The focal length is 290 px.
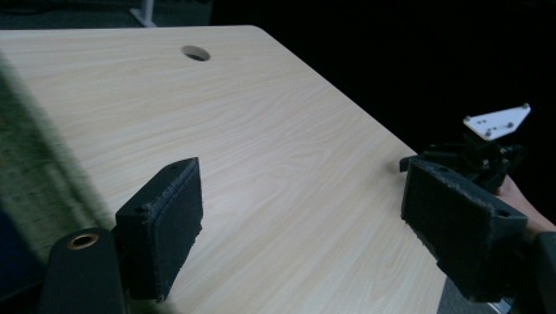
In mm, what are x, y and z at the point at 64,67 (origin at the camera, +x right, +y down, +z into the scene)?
(-268, -113, 355)

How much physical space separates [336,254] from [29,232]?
285mm

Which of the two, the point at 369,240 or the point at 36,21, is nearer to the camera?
the point at 369,240

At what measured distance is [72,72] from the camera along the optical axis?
35.3 cm

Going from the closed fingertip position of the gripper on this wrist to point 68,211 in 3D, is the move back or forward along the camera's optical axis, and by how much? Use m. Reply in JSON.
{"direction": "forward", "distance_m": 0.101}

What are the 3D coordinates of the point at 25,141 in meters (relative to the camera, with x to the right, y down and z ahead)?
(-0.233, -0.014, 0.261)

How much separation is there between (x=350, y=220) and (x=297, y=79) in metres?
0.325

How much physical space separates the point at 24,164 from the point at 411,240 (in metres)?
0.447

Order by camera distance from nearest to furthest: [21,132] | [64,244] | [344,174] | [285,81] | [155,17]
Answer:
[64,244], [21,132], [344,174], [285,81], [155,17]

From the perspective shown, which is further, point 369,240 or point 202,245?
point 369,240

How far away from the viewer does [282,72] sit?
578 mm

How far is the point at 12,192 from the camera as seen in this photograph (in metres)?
0.230

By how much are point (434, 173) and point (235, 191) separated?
266 mm

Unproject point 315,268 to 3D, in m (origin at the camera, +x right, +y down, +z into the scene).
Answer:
(0.040, 0.119, 0.303)

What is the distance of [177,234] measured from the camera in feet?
0.258

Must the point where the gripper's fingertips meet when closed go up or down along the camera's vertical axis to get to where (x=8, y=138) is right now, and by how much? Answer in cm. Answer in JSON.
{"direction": "up", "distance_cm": 2.5}

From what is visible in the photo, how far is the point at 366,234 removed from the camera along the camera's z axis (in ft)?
1.201

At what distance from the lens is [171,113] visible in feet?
1.229

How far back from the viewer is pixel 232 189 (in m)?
0.332

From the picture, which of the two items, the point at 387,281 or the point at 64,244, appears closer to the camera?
the point at 64,244

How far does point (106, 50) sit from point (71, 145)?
190mm

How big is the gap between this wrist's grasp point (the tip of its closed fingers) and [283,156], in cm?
29.2

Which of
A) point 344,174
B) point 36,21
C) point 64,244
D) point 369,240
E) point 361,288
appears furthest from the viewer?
point 36,21

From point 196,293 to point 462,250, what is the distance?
0.226m

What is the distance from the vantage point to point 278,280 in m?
0.278

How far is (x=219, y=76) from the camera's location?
478mm

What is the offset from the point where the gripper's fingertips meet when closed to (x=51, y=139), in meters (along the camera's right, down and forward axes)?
(-0.132, -0.017, 0.039)
